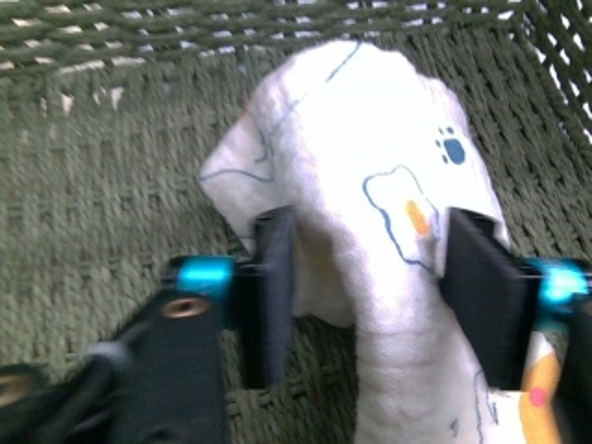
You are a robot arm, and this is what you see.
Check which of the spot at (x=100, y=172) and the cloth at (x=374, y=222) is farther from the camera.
In terms of distance to the camera, between the spot at (x=100, y=172) and the cloth at (x=374, y=222) the larger belongs to the spot at (x=100, y=172).
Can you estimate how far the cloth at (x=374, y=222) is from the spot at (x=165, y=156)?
The direct distance between the spot at (x=165, y=156) and the cloth at (x=374, y=222) works out to 4.0 inches.
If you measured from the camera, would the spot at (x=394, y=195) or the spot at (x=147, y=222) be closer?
In the depth comparison of the spot at (x=394, y=195) and the spot at (x=147, y=222), the closer one is the spot at (x=394, y=195).
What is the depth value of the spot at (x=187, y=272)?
The spot at (x=187, y=272) is at a depth of 3.1 inches.
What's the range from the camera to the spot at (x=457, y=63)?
By my estimate, the spot at (x=457, y=63) is 7.3 inches from the camera.
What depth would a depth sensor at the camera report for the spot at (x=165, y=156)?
From the viewpoint of this photo, the spot at (x=165, y=156) is 6.4 inches away.
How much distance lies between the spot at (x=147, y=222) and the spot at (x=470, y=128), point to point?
The estimated distance from the spot at (x=470, y=128) to the spot at (x=147, y=222) is 5.5 inches.
